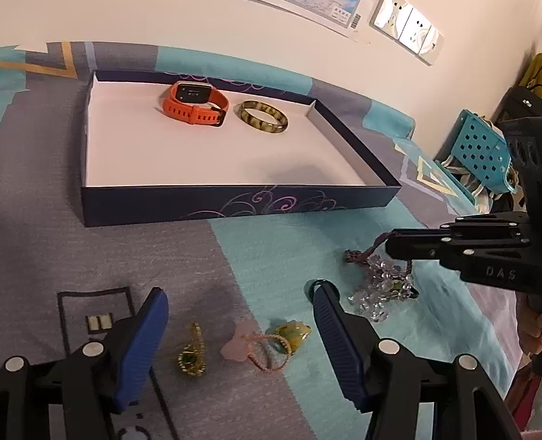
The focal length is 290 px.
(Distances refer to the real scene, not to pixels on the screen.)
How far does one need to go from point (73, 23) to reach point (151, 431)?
394 mm

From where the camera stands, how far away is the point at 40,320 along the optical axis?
0.10 meters

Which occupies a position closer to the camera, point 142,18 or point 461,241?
point 461,241

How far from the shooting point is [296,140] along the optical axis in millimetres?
327

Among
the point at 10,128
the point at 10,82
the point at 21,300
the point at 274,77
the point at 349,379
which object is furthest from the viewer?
the point at 274,77

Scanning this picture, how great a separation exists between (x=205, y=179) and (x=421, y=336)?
21.3 cm

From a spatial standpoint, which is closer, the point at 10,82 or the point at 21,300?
the point at 21,300

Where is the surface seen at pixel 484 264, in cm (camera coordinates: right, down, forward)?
(12.9, 2.6, 13.6)

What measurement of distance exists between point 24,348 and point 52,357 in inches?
0.61

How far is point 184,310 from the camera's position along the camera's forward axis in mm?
140

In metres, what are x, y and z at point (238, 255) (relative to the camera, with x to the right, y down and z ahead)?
(-0.021, 0.022, 0.181)

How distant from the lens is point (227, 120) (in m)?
0.30

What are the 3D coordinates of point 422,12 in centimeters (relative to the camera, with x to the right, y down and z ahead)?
(32.7, -42.0, 41.8)

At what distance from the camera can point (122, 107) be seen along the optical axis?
9.38 inches

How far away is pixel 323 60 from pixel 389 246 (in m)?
0.37

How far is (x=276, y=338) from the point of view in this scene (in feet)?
0.49

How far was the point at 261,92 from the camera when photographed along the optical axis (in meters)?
0.34

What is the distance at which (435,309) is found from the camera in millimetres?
223

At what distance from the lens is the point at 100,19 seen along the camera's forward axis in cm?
23.7

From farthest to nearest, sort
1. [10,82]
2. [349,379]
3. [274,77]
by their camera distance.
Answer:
[274,77] > [10,82] > [349,379]

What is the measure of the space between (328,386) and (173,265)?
113 mm

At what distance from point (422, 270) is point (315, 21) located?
0.38m
